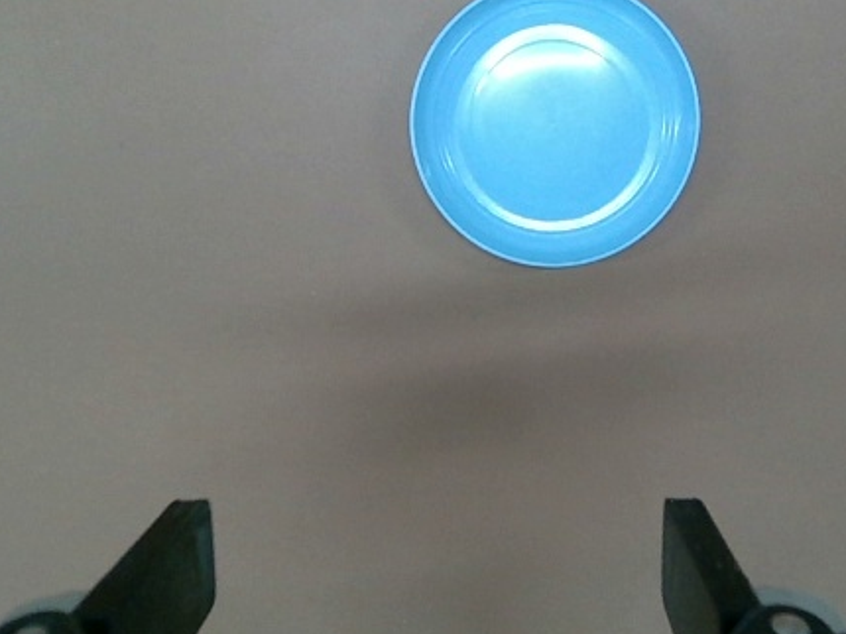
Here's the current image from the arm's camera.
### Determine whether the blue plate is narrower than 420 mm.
yes

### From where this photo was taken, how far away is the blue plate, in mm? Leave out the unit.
538

